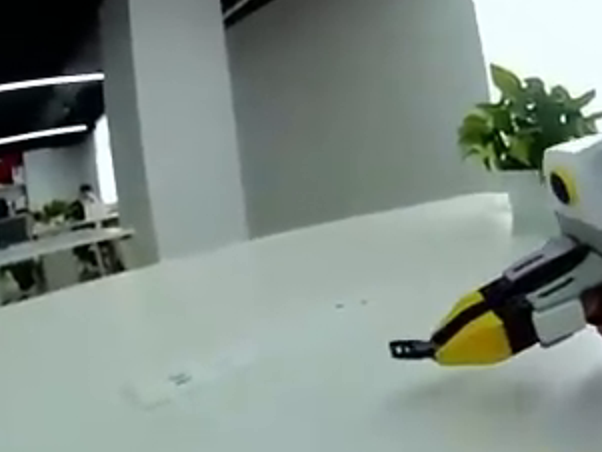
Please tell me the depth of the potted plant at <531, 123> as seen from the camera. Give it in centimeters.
77.6 centimeters

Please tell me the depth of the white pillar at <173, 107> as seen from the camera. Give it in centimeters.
254.4 centimeters

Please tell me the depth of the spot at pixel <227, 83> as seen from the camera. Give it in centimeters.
278.7 centimeters

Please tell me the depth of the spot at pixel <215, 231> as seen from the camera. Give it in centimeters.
279.4 centimeters

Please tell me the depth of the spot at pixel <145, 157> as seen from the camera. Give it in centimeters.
245.3 centimeters

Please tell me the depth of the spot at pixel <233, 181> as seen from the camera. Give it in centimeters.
286.9 centimeters

